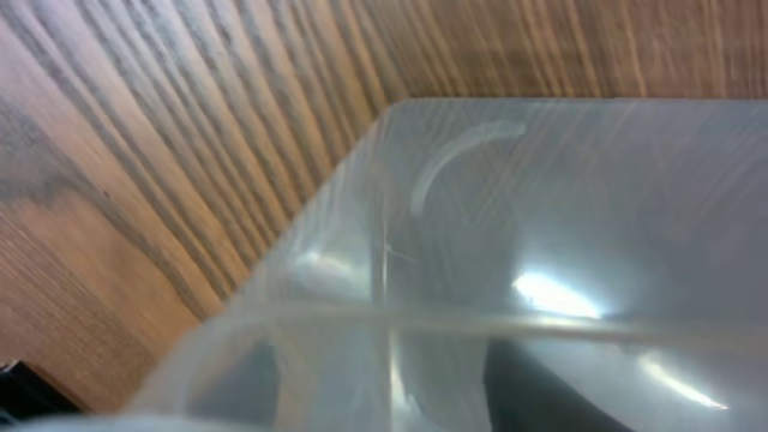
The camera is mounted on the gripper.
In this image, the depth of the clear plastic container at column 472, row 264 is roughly 118 millimeters.
